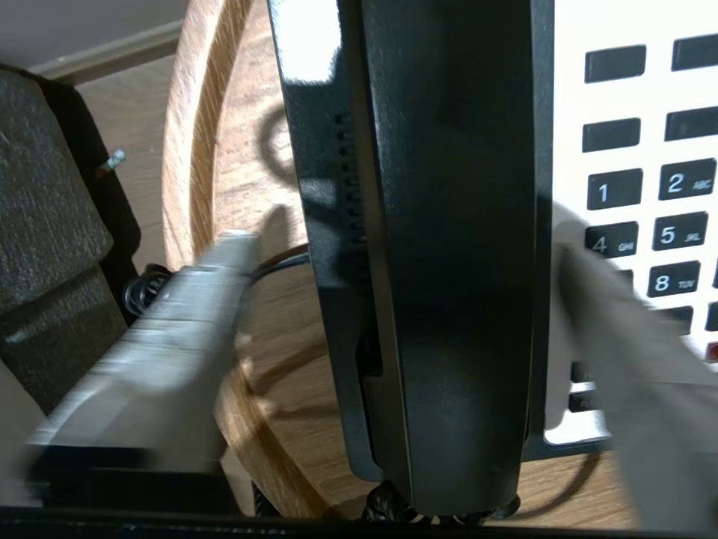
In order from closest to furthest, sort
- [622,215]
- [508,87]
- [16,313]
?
[508,87] < [622,215] < [16,313]

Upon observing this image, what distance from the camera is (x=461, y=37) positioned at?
0.321ft

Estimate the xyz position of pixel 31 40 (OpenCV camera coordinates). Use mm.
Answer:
(-382, -268, 559)

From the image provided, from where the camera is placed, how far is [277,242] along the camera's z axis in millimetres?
182

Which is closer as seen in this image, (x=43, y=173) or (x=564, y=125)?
(x=564, y=125)

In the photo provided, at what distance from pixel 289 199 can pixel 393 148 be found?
80 mm

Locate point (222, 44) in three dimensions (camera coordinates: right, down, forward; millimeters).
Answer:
(-46, -76, 163)

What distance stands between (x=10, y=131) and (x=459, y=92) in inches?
24.80

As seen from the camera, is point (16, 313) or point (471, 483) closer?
point (471, 483)

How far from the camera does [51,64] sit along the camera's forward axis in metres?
0.666

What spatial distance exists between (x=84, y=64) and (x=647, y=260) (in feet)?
2.583

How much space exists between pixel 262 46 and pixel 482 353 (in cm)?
12.3

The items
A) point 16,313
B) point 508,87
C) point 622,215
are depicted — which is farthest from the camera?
point 16,313

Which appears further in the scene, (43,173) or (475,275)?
(43,173)

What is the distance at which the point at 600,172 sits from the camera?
0.134 m

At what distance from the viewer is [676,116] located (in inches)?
5.02

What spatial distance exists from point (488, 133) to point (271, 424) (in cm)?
14.7

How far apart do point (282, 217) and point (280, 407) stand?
7.8cm

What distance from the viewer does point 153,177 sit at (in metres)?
0.785

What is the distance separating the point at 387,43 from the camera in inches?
3.86

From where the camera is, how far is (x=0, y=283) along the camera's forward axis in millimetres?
464

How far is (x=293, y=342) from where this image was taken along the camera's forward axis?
189 mm

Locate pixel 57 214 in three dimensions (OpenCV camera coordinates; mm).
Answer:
(-370, -68, 589)
